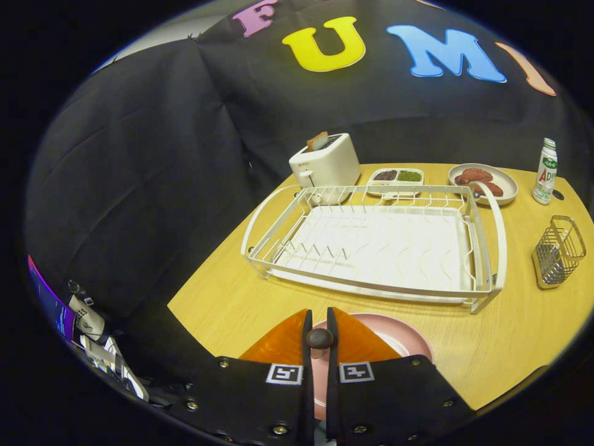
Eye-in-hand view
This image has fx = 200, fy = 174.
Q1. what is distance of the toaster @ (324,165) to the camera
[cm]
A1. About 46.9 centimeters

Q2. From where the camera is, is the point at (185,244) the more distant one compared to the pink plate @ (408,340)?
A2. Yes

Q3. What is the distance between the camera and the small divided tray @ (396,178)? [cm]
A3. About 54.0 centimeters

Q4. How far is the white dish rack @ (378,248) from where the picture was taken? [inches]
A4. About 14.1 inches

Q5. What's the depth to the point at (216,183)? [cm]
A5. About 87.9 centimeters

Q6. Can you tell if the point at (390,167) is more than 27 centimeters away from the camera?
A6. Yes

